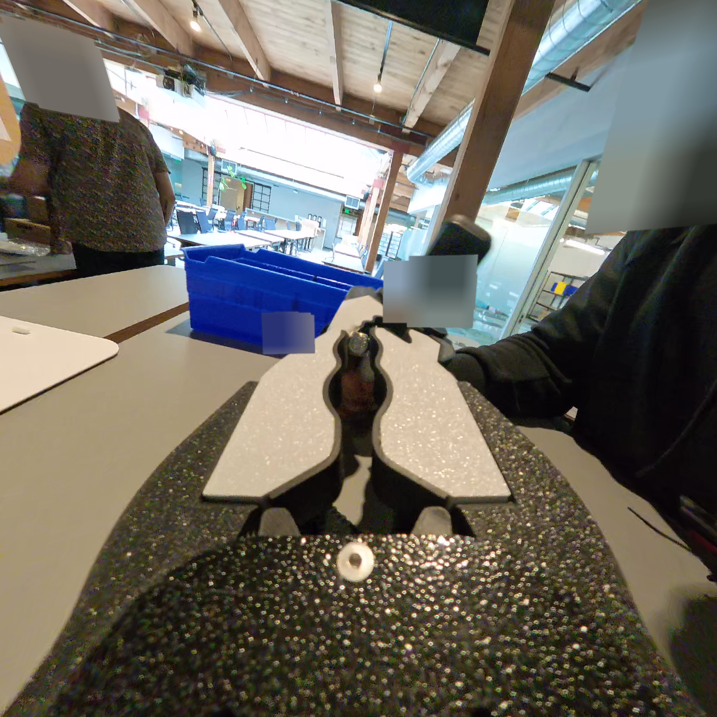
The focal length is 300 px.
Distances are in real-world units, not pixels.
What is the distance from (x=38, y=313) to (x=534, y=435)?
0.603m

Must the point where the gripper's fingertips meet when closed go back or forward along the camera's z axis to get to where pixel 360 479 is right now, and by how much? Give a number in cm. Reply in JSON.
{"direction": "forward", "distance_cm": 9.0}

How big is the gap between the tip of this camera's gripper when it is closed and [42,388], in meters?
0.261

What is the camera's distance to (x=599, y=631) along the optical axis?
0.044 meters

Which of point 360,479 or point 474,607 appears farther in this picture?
point 360,479

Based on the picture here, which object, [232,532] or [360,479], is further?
[360,479]

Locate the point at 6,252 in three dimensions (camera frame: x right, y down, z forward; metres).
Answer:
(-1.939, -0.585, 1.656)

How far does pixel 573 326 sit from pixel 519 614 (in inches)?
17.95

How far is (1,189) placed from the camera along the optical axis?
1.176 meters

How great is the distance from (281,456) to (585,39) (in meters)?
2.813

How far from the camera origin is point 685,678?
0.161m

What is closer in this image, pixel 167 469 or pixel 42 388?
pixel 167 469

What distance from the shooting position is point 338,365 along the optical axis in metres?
0.104

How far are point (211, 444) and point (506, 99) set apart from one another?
2105 millimetres

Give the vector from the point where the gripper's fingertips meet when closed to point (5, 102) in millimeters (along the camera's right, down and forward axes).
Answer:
(-329, -230, 137)

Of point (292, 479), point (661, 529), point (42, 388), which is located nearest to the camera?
point (292, 479)

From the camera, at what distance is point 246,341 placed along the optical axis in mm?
412

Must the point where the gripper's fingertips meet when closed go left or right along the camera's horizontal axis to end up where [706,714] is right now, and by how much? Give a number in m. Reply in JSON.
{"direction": "right", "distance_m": 0.170}

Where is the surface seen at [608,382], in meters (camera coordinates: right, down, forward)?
(0.300, 0.029, 0.361)

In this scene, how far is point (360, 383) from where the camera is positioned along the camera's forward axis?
0.256 m

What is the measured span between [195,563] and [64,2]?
764.2 centimetres

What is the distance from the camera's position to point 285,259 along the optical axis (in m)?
0.560

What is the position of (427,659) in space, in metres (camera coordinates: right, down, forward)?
(0.009, 0.040, 0.040)

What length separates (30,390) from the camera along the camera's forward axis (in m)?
0.226

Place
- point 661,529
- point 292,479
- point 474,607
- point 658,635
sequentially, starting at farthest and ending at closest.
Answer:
1. point 661,529
2. point 658,635
3. point 292,479
4. point 474,607

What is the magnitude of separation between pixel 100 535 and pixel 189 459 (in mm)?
140

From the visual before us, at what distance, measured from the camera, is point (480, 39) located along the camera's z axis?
10.253ft
